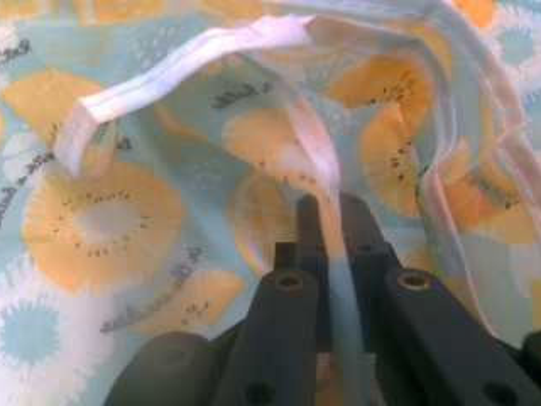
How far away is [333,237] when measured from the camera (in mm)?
82

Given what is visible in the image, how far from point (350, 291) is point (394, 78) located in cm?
7.0

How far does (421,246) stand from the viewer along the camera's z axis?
0.10 metres

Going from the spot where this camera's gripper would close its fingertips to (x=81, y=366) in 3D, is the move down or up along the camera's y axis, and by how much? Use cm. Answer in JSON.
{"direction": "down", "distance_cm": 3.0}

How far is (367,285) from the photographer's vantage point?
75mm

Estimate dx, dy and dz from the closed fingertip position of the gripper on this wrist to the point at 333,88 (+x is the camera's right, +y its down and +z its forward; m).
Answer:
(0.004, -0.042, 0.003)

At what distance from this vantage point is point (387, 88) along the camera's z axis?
0.370ft

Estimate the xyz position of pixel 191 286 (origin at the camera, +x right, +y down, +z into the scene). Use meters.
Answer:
(-0.019, 0.020, 0.091)

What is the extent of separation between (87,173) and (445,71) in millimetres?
103

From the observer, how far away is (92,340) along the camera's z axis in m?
0.09

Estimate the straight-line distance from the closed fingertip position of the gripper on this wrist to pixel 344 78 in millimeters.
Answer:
46

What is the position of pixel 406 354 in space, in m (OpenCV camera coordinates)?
(0.023, 0.026, 0.060)

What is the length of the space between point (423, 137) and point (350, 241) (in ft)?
0.15

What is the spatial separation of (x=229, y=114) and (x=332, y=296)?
0.189 feet

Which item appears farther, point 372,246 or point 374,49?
point 374,49

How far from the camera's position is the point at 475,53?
3.79 inches

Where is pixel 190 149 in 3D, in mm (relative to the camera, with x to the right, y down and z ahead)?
(-23, -15, 107)

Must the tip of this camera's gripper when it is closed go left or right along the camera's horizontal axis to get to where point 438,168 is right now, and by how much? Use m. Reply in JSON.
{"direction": "right", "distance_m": 0.029}

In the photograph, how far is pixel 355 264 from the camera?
0.247 ft

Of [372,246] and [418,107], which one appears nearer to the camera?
[372,246]

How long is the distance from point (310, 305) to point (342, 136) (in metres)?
0.07

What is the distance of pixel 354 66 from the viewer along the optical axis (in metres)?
0.12

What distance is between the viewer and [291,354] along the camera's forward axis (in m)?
0.05

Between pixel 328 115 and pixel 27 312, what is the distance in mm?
104
